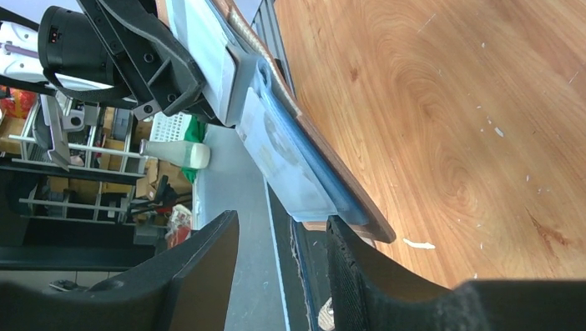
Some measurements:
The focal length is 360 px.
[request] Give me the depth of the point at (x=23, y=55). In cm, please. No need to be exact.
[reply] Depth: 41 cm.
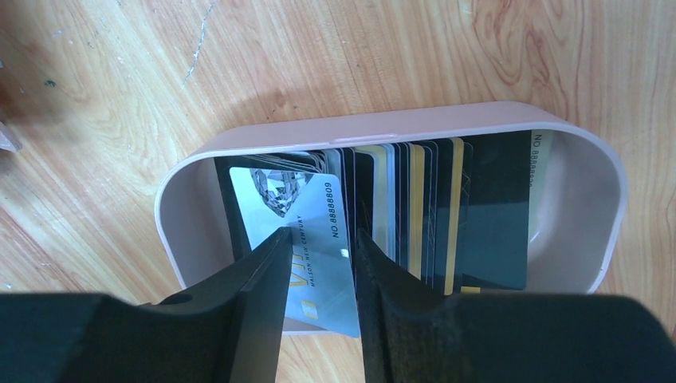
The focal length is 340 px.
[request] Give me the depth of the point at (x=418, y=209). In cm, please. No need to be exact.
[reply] Depth: 14 cm.
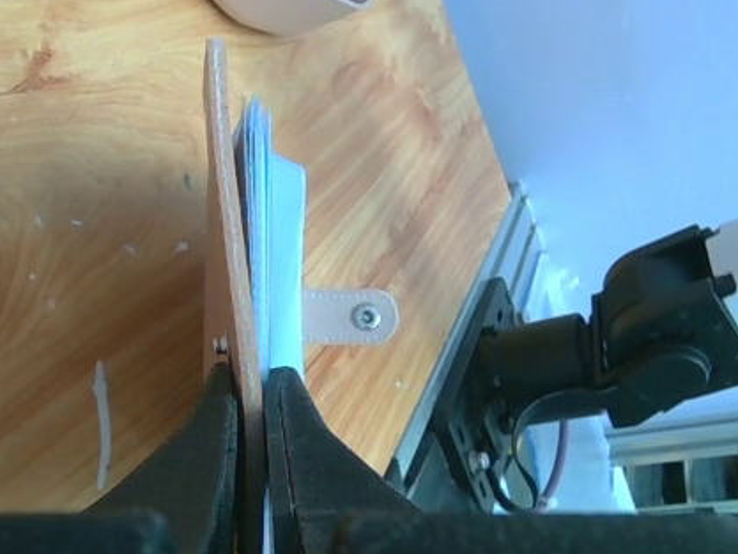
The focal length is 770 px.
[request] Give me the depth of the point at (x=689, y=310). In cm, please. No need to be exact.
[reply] Depth: 41 cm.
